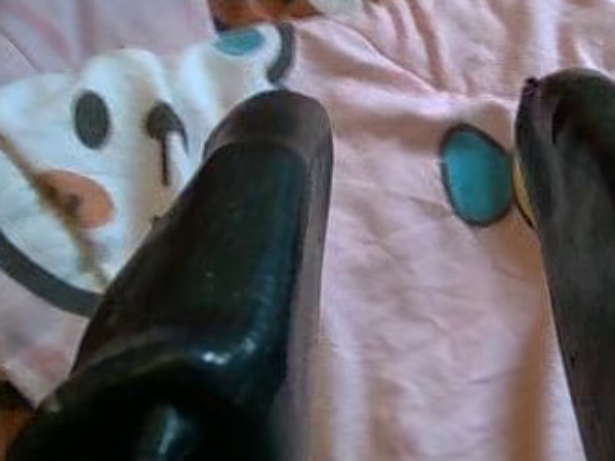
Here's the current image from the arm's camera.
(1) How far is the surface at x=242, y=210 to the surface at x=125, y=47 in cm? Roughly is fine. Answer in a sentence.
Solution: Taking depth into account, the surface at x=242, y=210 and the surface at x=125, y=47 are 35cm apart.
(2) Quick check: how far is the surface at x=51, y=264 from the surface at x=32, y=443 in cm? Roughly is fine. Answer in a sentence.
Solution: The distance separating the surface at x=51, y=264 and the surface at x=32, y=443 is roughly 25cm.
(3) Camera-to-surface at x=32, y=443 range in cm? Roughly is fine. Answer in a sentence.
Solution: The distance between the lens and the surface at x=32, y=443 is 7cm.
